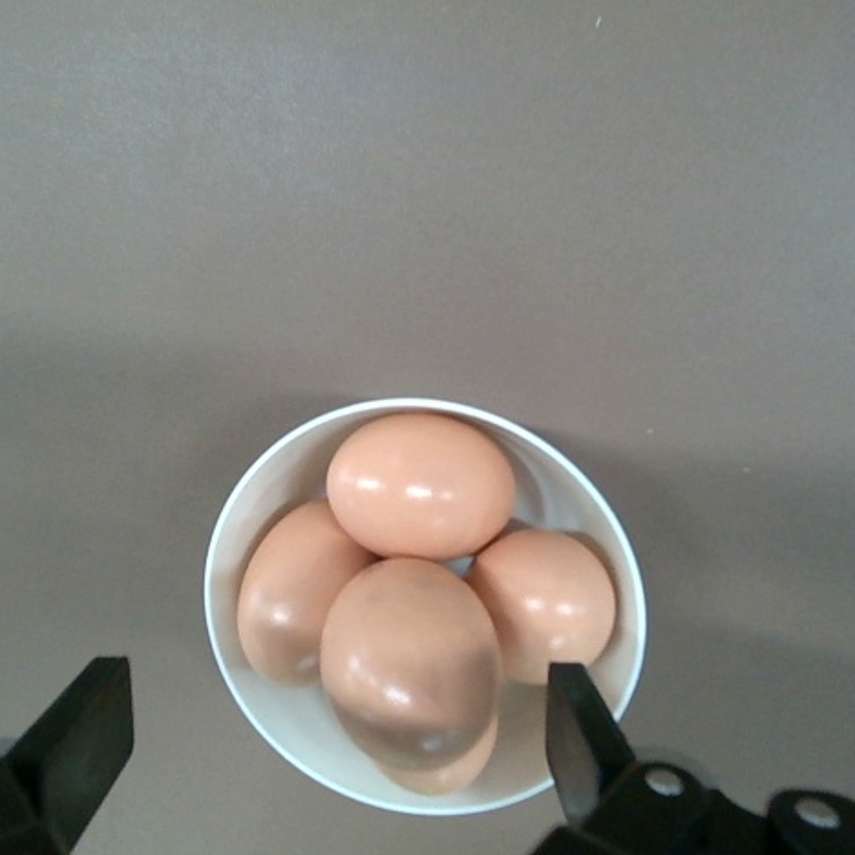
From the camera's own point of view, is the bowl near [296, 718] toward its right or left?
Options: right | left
left
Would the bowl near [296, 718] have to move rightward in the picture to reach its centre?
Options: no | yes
yes
